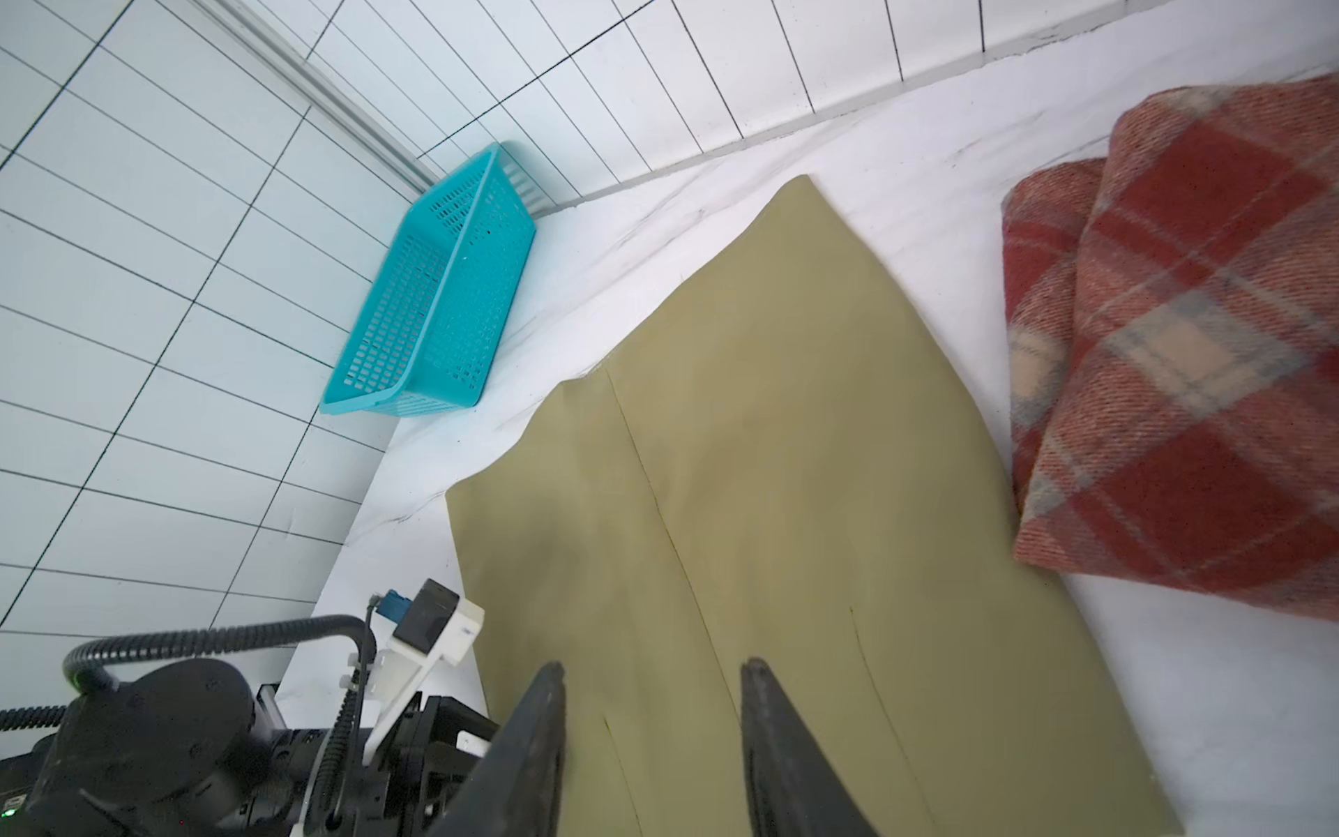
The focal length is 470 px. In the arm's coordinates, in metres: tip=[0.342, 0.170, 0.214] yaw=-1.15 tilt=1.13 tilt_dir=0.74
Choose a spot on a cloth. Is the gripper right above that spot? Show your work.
Cloth: at (1174, 245)
Where the gripper would land: (879, 717)
Gap right in the picture ~ 0.173 m
Gap up in the picture ~ 0.162 m
Picture right, in the arm's axes = (cos(yaw), sin(yaw)) = (cos(-1.15), sin(-1.15)) = (0.408, -0.913)
Picture up, in the arm's axes = (-sin(yaw), cos(yaw)) = (0.913, 0.408)
Move = gap right * picture right + gap up * picture up = 0.173 * (0.408, -0.913) + 0.162 * (0.913, 0.408) = (0.218, -0.092) m
Target = tip + move = (0.342, 0.170) + (0.218, -0.092) = (0.560, 0.078) m
Distance to move = sqrt(0.218**2 + (-0.092)**2) = 0.237 m
Lined up (within 0.02 m)? 0.237 >= 0.02, so no
